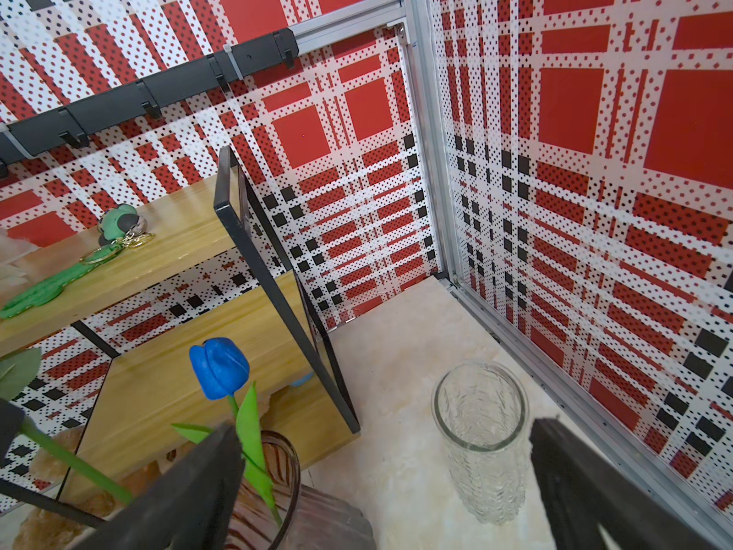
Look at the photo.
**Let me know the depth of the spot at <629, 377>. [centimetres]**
about 36.9cm

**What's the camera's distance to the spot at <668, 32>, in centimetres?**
about 20.0cm

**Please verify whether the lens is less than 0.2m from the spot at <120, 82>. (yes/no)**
no

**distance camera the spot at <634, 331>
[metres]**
about 0.332m

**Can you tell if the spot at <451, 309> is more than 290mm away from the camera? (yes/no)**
yes

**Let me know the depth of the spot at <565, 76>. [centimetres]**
about 28.2cm

